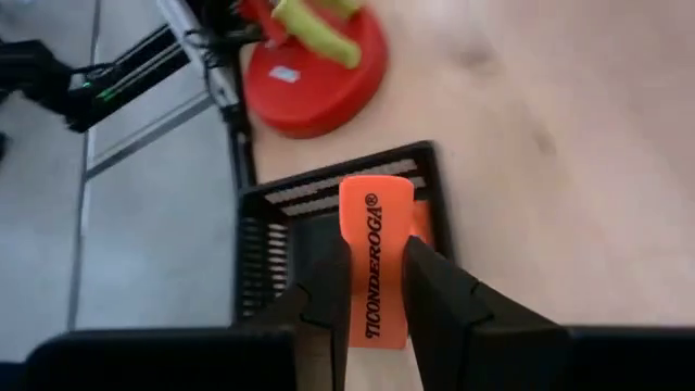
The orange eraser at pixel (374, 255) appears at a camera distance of 0.097 m.
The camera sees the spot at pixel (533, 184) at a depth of 0.237 m.
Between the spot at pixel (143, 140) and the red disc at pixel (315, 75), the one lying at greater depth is the spot at pixel (143, 140).
